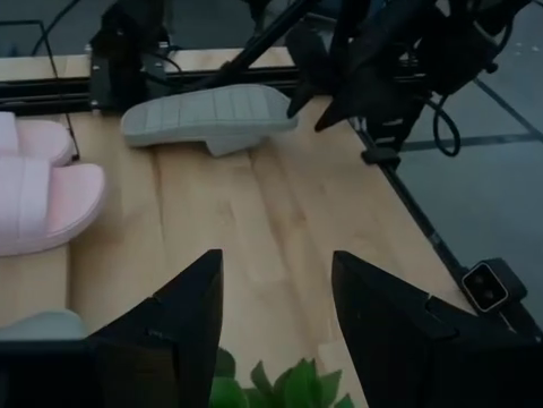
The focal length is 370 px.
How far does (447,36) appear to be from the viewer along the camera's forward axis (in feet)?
1.40

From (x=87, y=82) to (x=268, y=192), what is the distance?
14.72 inches

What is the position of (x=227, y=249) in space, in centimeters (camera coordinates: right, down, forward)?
(-5.3, 5.5, 43.9)

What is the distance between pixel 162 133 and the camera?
1.643 ft

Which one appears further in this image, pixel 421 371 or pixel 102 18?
pixel 102 18

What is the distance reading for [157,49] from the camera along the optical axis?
70.5 cm

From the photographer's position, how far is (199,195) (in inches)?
19.28

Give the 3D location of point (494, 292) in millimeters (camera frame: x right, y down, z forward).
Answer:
(239, 95, 407)

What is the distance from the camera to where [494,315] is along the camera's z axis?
415 millimetres

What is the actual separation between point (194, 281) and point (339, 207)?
44.4 centimetres

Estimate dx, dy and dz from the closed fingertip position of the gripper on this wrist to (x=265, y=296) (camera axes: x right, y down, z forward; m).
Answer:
(-0.010, 0.082, 0.297)

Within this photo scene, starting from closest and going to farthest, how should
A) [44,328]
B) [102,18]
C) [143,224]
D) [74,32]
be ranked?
[44,328] < [143,224] < [102,18] < [74,32]

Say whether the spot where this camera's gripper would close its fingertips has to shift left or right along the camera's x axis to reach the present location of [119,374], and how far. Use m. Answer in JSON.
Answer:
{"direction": "left", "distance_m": 0.019}

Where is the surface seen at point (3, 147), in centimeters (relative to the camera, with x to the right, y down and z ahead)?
(-28.9, -6.1, 37.3)

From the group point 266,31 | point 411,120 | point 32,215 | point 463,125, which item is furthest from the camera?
point 463,125

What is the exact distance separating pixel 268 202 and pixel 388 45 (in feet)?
0.78

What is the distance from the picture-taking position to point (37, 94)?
57.5cm

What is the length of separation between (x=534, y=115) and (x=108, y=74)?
266.0 centimetres

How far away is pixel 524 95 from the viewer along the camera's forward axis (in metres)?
2.57

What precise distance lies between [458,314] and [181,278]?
0.187 ft

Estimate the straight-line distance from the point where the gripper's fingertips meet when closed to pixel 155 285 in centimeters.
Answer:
32.2

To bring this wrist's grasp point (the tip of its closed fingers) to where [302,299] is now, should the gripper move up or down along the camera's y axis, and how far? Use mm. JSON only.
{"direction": "down", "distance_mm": 86}

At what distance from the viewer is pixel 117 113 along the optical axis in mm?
583

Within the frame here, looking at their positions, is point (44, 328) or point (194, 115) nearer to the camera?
point (44, 328)

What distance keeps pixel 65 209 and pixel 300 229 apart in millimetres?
276

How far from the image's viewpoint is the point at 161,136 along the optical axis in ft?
1.65

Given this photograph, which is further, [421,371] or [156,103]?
[156,103]
